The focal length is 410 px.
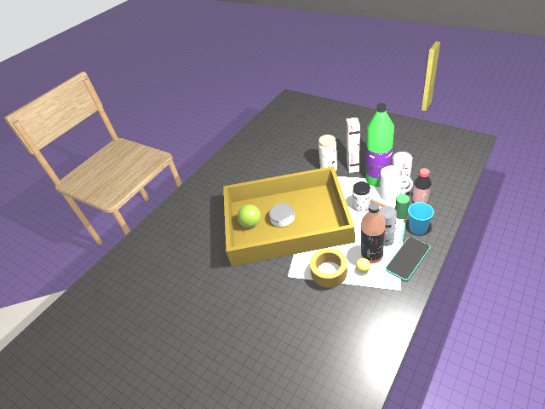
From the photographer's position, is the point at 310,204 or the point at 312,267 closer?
the point at 312,267

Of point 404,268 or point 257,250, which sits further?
point 257,250

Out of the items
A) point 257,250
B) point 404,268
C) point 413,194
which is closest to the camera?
point 404,268

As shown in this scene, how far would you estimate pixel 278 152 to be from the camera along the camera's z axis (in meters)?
1.681

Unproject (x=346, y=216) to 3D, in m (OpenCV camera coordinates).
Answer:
(0.236, 0.036, 1.288)

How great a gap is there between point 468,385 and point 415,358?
21.6 centimetres

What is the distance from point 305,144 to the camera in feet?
5.563

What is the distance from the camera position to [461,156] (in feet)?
4.945

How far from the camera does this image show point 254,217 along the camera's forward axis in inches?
53.42

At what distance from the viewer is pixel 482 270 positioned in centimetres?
189.4

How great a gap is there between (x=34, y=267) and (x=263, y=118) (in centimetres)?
153.8

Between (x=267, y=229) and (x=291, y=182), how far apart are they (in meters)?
0.203

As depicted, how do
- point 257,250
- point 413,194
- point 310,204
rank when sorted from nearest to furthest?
point 257,250 → point 413,194 → point 310,204

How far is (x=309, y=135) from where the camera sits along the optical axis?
5.685 feet

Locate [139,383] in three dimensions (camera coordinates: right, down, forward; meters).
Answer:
(-0.343, 0.463, 1.085)

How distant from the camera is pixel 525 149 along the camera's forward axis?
2.432 m

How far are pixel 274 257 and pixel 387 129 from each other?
0.545 meters

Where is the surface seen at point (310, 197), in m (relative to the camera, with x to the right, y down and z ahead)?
(0.138, -0.026, 1.466)

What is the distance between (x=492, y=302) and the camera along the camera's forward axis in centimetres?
177.5

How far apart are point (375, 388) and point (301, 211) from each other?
63.3cm

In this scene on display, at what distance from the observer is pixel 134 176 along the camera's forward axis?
2.038m

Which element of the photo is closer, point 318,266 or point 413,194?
point 318,266

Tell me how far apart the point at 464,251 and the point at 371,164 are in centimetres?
92.9
